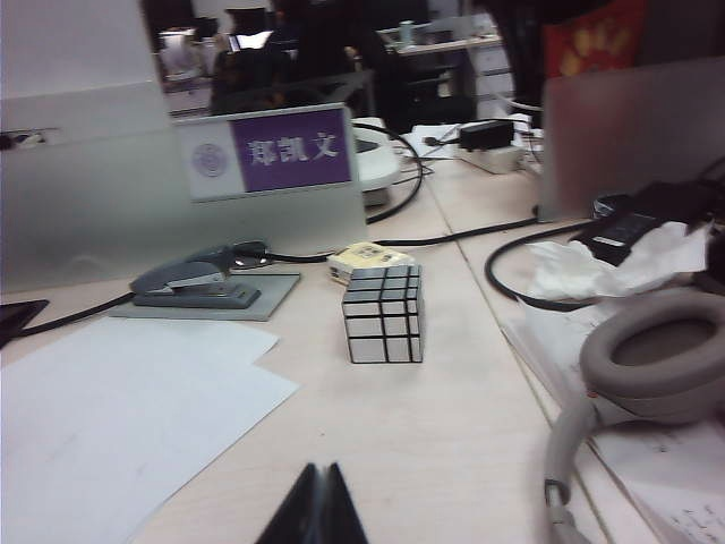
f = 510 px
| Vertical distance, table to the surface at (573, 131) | 10.3 cm |
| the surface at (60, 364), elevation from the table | 0.0 cm |
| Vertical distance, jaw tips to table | 17.2 cm |
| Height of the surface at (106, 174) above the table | 12.4 cm |
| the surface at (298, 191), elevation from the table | 7.9 cm |
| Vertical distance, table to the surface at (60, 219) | 7.9 cm |
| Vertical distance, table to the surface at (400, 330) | 3.2 cm |
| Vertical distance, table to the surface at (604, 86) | 14.8 cm |
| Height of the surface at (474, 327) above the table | 0.0 cm |
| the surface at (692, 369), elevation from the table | 5.5 cm |
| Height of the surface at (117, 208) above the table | 8.4 cm |
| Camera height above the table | 24.6 cm |
